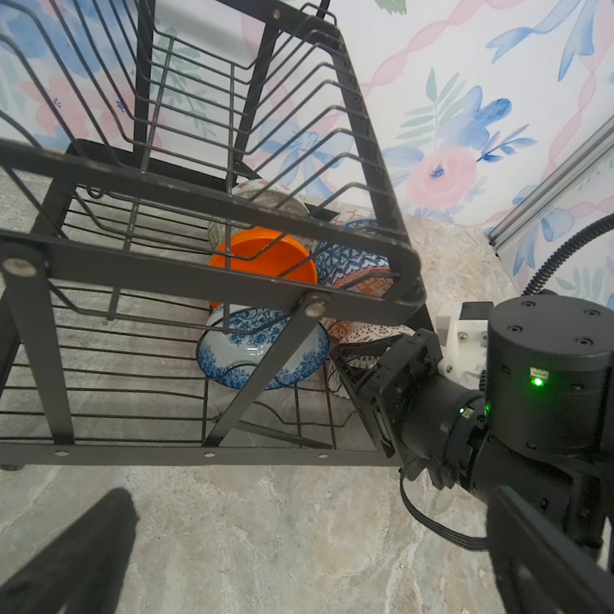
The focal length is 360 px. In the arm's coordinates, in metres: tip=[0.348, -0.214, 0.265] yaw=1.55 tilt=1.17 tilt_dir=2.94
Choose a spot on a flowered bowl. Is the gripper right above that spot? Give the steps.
Flowered bowl: at (231, 353)
Going straight down, the gripper lands at: (174, 576)
Gap right in the image ≈ 0.009 m
Gap up in the image ≈ 0.153 m
Image right, in the arm's axes = (cos(yaw), sin(yaw)) = (cos(1.55), sin(1.55)) = (0.021, 1.000)
Image up, in the arm's axes = (-sin(yaw), cos(yaw)) = (-1.000, 0.021)
Move = gap right × image right + gap up × image up = 0.009 × (0.021, 1.000) + 0.153 × (-1.000, 0.021) = (-0.153, 0.012) m
Goal = tip + move = (0.348, -0.214) + (-0.153, 0.012) = (0.195, -0.202) m
Distance to move = √((-0.153)² + 0.012²) = 0.153 m
Lined up (within 0.02 m)? 0.153 ≥ 0.02, so no
